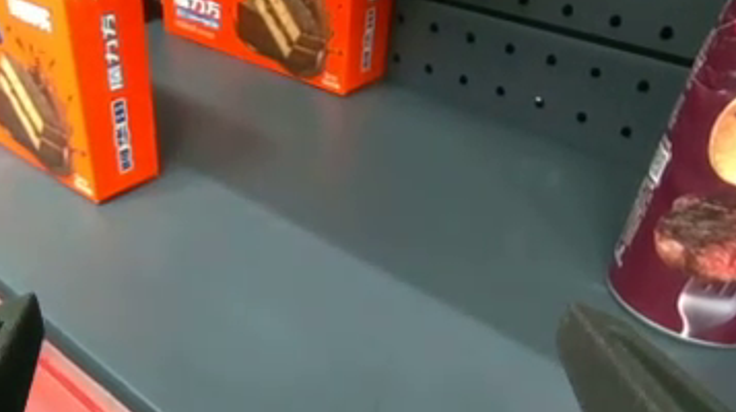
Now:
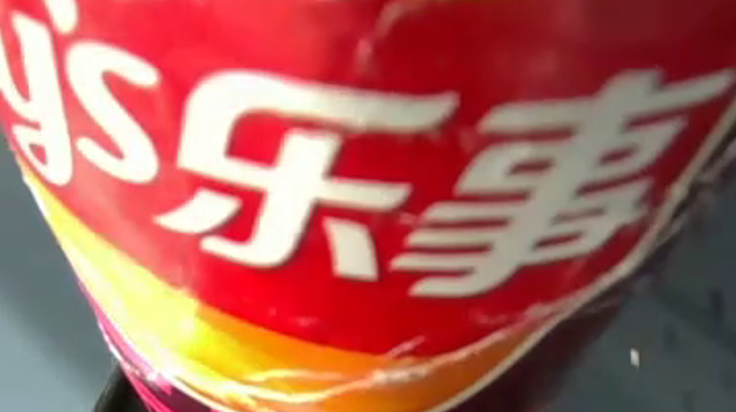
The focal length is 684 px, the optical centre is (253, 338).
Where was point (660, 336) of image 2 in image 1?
out of view
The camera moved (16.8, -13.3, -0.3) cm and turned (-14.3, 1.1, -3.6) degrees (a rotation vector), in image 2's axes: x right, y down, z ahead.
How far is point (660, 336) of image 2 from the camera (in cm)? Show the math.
Match in image 1: out of view, so can't triangulate
Estimated depth ~ 28.7 cm
